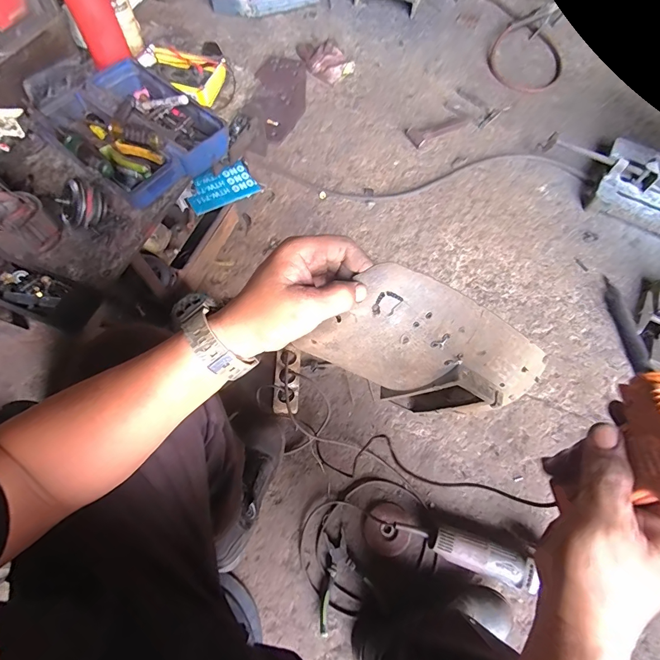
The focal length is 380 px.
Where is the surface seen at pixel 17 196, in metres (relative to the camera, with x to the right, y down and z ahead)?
(-0.499, -0.214, 0.600)

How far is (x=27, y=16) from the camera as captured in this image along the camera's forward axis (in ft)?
2.384

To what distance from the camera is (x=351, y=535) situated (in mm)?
765

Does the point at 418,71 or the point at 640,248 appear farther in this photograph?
the point at 418,71

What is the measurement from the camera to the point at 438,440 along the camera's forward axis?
2.781 feet

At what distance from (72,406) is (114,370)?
41 mm

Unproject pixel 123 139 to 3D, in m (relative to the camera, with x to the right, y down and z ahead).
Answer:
(-0.361, -0.332, 0.656)

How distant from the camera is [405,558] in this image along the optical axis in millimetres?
744

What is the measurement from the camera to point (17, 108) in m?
0.720

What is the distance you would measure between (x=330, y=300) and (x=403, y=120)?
1.238m

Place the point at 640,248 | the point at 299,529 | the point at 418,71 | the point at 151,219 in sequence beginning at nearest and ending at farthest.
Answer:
1. the point at 151,219
2. the point at 299,529
3. the point at 640,248
4. the point at 418,71

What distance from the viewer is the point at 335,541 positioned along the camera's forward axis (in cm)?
75.0

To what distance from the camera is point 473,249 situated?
3.510 feet

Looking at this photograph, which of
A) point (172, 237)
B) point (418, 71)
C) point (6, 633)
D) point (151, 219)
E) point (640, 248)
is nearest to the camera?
point (6, 633)

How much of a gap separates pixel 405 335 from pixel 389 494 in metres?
0.571

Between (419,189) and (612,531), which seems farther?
(419,189)

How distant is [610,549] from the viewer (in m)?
0.215

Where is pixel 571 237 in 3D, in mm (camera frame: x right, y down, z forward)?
(706, -270, 1099)

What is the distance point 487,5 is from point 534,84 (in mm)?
506

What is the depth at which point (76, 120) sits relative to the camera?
2.335 ft

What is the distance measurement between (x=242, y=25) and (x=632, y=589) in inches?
74.70

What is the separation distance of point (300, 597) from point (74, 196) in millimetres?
821

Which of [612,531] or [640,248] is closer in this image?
[612,531]
